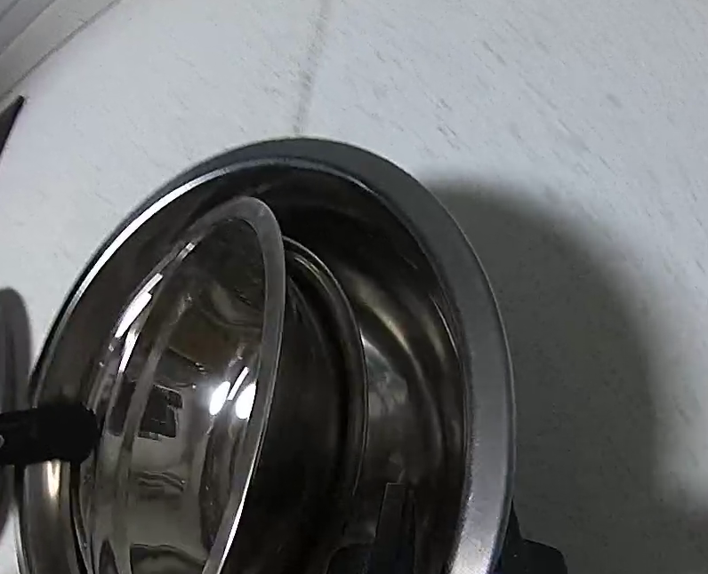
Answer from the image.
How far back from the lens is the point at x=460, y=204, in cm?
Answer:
19.8 centimeters
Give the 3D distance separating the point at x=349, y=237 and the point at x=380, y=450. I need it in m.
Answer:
0.056 meters
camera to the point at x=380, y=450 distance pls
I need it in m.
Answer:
0.132 meters
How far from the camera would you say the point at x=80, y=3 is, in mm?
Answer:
489 millimeters
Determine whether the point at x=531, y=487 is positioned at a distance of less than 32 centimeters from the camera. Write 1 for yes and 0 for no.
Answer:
1
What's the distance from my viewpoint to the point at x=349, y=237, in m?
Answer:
0.147 meters
